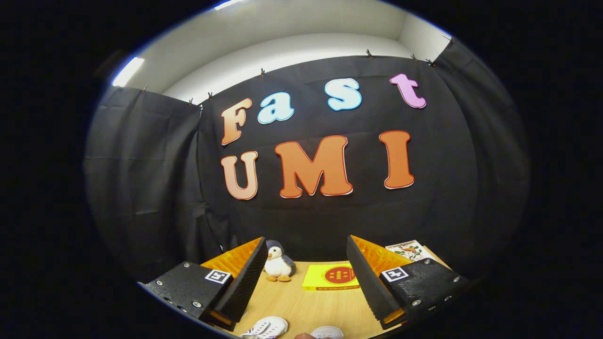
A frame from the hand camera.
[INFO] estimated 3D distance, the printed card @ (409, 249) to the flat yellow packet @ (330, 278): 35.2 cm.
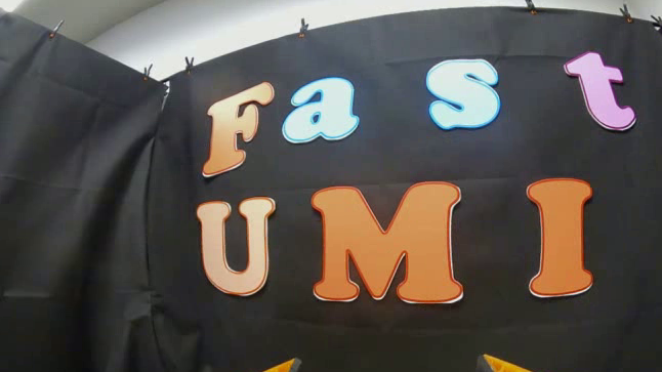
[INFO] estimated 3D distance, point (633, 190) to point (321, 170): 83.0 cm.
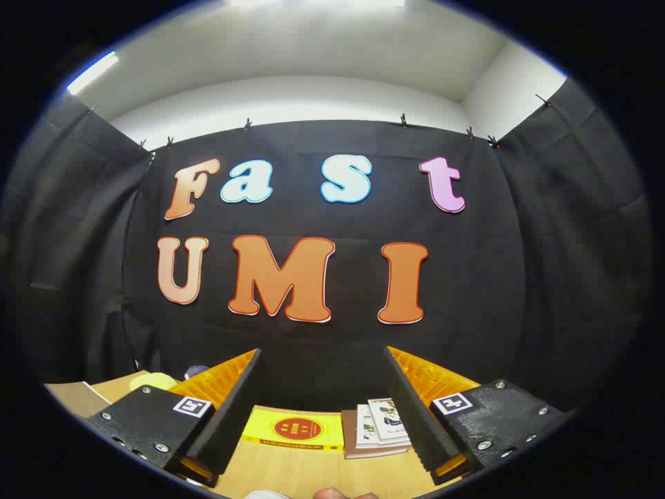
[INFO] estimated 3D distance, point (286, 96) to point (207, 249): 111.5 cm.
